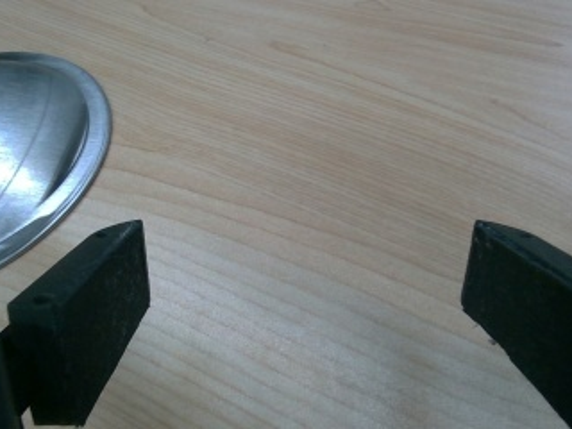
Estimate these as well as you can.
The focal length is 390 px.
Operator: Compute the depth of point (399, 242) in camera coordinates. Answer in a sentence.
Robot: The depth of point (399, 242) is 14.9 cm.
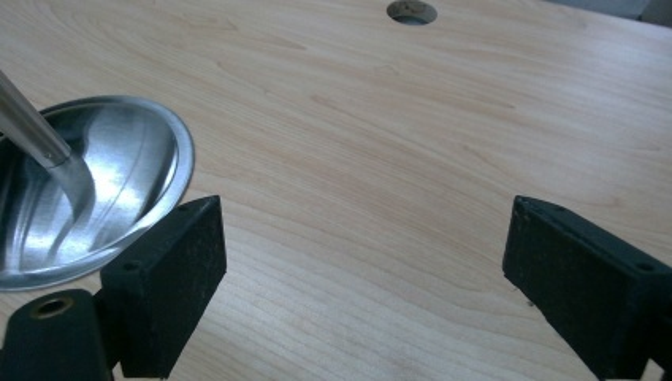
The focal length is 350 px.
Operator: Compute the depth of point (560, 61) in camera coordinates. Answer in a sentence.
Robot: The depth of point (560, 61) is 29.7 cm.
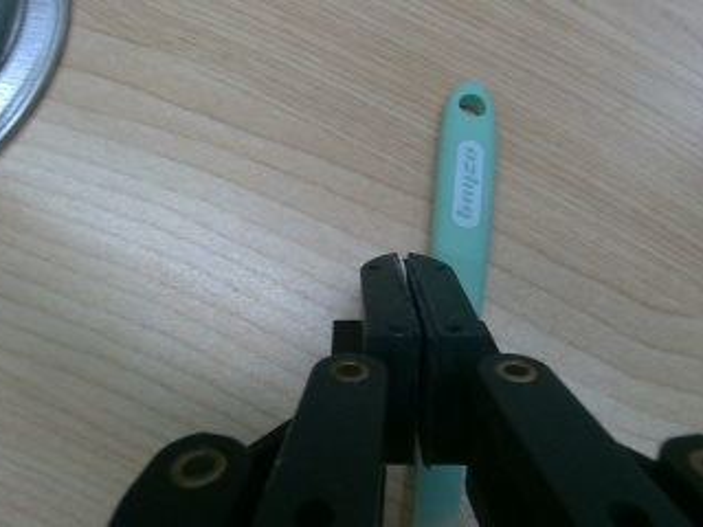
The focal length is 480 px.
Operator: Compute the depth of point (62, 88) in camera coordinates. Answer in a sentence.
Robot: The depth of point (62, 88) is 12.8 cm.
